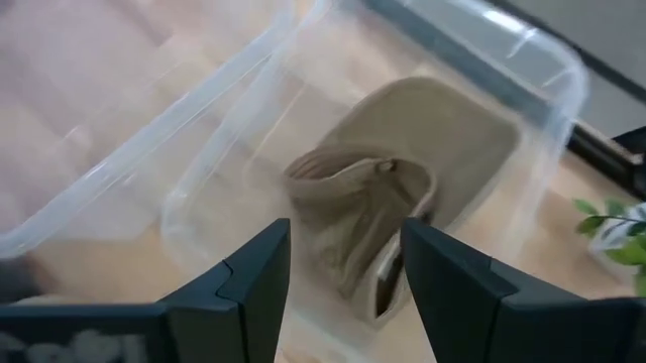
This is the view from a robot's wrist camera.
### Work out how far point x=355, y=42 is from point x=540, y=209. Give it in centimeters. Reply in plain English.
The actual distance between point x=355, y=42 and point x=540, y=209 is close to 28.1 centimetres.

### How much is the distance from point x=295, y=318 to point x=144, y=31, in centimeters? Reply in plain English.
Point x=144, y=31 lies at a distance from point x=295, y=318 of about 37.4 centimetres.

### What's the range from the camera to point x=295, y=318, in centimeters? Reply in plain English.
The scene depth at point x=295, y=318 is 31.5 centimetres.

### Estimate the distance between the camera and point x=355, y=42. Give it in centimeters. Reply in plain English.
The estimated depth of point x=355, y=42 from the camera is 39.6 centimetres.

